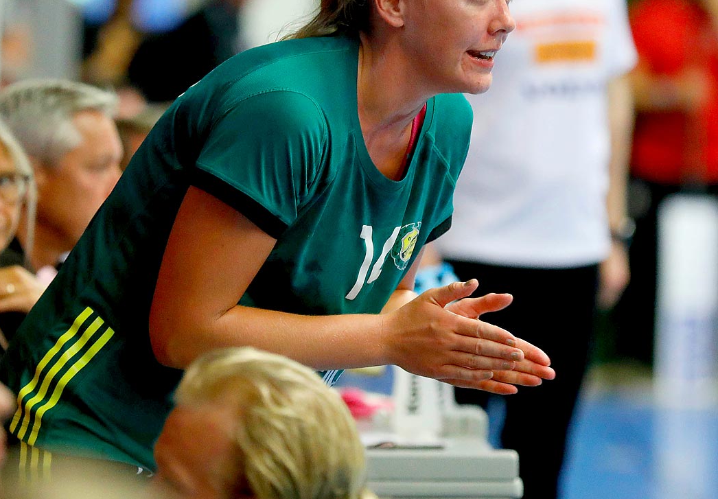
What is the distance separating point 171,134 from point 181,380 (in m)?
0.44

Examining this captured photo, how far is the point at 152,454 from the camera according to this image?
4.49 metres

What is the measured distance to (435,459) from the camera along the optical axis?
537cm

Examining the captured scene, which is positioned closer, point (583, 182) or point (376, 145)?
point (376, 145)

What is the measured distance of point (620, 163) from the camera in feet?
29.1

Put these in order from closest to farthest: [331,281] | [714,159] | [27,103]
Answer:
[331,281], [27,103], [714,159]

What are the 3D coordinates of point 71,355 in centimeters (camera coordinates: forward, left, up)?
(444, 43, -16)

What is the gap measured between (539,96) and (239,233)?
12.2 feet

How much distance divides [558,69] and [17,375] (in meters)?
3.45

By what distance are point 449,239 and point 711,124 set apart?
348 inches

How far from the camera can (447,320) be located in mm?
4108

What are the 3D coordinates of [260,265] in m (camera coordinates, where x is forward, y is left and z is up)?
(4.25, 0.14, -0.02)

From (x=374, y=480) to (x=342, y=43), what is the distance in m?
1.10

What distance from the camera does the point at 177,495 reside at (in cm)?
371

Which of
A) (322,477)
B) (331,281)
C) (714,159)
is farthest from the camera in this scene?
(714,159)

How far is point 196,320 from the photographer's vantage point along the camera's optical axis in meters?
4.18

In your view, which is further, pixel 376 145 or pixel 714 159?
pixel 714 159

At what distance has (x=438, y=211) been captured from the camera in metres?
4.93

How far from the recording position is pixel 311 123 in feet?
13.7

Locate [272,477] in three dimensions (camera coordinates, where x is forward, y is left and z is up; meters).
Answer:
(3.71, 0.11, -0.29)

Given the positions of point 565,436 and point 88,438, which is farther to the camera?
point 565,436

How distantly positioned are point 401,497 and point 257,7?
49.3 feet

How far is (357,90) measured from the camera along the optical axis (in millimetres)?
4466
